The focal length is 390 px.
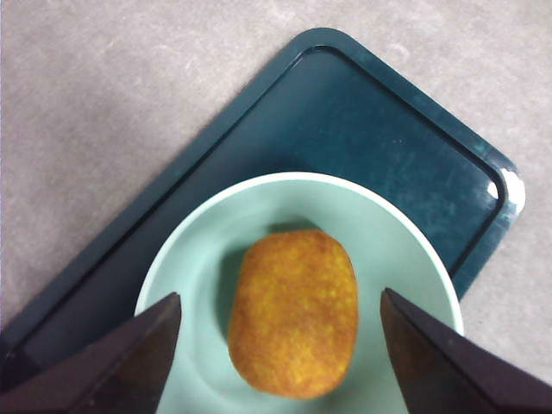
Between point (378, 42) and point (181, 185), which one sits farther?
point (378, 42)

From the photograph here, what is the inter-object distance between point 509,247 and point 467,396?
0.567 ft

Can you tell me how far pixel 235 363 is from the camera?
16.4 centimetres

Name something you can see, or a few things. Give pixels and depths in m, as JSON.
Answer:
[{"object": "golden oval fruit", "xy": [293, 313], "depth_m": 0.155}, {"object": "teal bowl", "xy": [173, 260], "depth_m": 0.154}]

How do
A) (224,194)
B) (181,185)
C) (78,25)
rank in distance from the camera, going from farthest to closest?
(78,25) → (181,185) → (224,194)

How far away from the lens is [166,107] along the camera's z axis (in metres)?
0.23

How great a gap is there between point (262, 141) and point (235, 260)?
69 mm

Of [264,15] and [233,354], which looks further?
[264,15]

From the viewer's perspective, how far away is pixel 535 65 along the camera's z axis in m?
0.25

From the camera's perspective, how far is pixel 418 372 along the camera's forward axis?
9.5 centimetres

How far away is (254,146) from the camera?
8.71 inches

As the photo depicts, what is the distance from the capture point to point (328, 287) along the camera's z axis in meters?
0.16

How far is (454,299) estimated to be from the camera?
0.15m

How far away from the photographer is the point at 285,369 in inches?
6.00

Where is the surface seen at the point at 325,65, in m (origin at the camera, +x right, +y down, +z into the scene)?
(0.026, -0.086, 0.237)

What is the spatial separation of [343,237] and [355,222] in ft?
0.05

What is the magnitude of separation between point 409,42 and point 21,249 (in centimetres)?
25.3

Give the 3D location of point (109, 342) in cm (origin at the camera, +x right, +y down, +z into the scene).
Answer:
(-4.0, 3.1, 9.0)
